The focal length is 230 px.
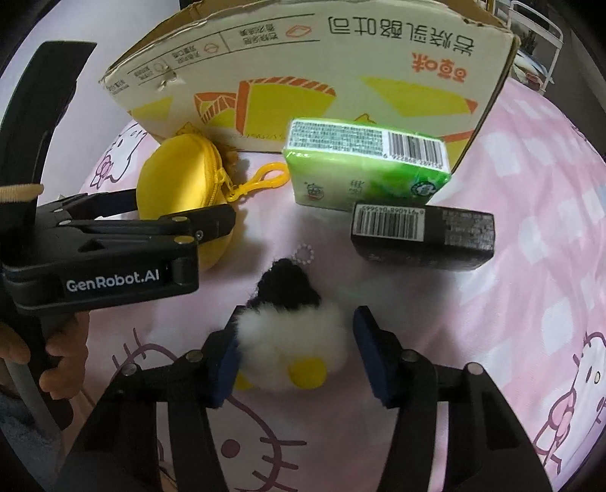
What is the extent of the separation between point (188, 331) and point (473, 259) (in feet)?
0.54

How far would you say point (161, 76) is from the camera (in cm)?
8.9

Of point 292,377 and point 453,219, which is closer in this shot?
point 453,219

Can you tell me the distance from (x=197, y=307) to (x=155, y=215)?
6.7cm

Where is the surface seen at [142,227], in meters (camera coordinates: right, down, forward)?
(-0.062, -0.009, 0.076)

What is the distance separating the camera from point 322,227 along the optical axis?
13.6 centimetres

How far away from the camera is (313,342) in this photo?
0.11 metres

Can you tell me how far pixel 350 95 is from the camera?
9.3 cm

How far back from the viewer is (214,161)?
129mm

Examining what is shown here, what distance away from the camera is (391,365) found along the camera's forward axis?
0.228 feet

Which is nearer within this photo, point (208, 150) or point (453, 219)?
point (453, 219)

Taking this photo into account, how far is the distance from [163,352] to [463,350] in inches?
7.63

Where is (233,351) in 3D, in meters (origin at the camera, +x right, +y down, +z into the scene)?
(-0.028, 0.041, 0.088)

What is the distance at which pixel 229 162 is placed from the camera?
0.531ft

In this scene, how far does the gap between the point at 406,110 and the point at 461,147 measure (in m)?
0.04

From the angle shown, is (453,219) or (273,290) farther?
(273,290)

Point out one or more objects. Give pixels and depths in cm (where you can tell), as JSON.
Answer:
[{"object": "green tissue pack", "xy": [364, 167], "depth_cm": 9.0}, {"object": "pouch", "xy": [178, 193], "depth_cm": 12.7}, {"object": "pink Hello Kitty bedspread", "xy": [530, 265]}, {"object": "black carton", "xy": [424, 235], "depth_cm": 8.4}]

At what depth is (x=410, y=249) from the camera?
0.09 m
